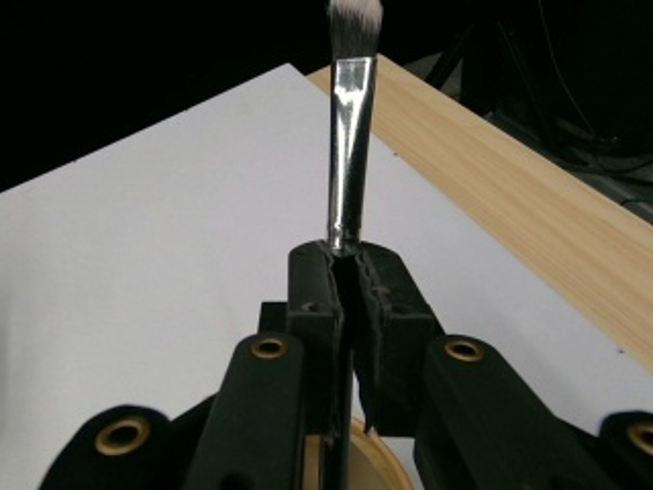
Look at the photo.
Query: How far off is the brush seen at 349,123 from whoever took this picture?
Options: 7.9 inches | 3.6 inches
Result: 3.6 inches
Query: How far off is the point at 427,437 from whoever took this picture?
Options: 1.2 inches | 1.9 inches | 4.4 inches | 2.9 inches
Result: 2.9 inches
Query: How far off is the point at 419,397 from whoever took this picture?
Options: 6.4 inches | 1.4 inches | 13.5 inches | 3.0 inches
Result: 3.0 inches
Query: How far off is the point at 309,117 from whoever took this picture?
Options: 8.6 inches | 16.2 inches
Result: 16.2 inches
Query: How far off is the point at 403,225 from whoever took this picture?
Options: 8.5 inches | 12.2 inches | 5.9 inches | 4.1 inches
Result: 12.2 inches
